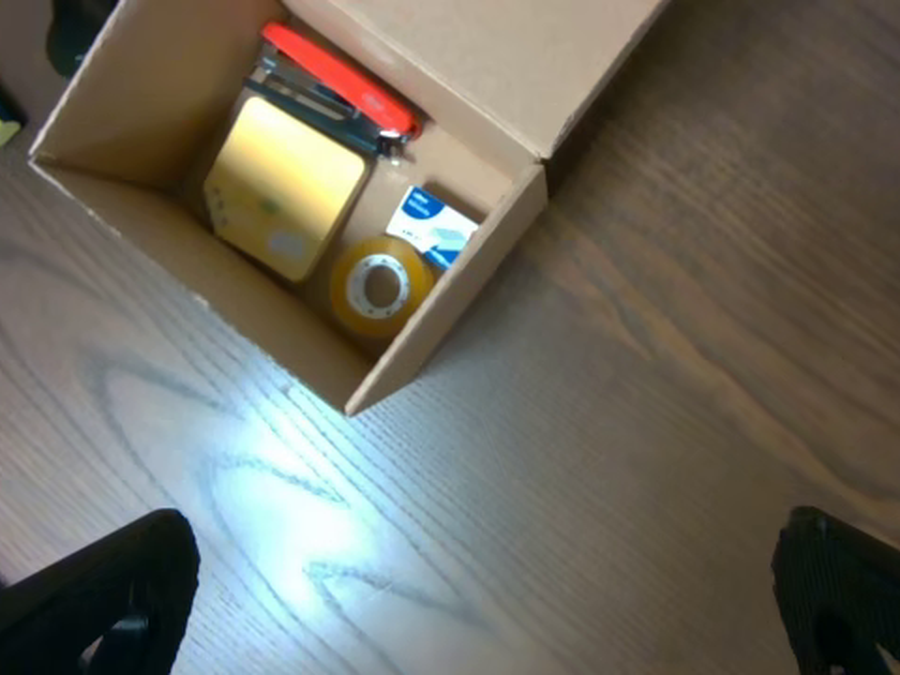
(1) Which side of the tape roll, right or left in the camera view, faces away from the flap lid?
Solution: left
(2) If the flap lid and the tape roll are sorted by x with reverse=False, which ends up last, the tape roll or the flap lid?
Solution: the flap lid
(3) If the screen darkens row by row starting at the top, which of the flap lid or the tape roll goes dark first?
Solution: the flap lid
